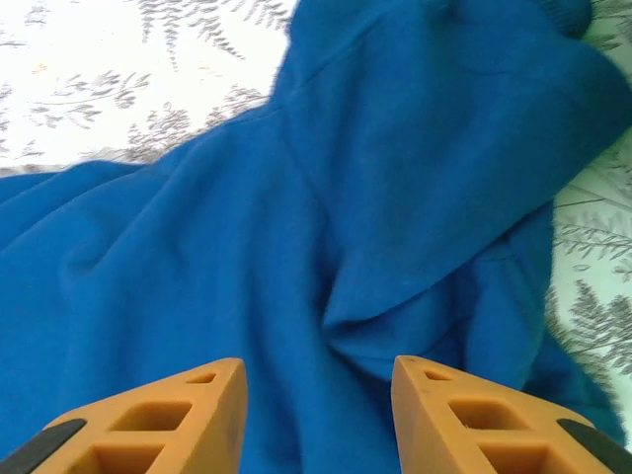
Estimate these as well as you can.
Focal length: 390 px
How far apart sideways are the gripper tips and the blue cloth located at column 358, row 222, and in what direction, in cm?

Looks like 1.6 cm right.

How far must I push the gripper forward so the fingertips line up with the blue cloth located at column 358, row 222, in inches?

2.8 in.

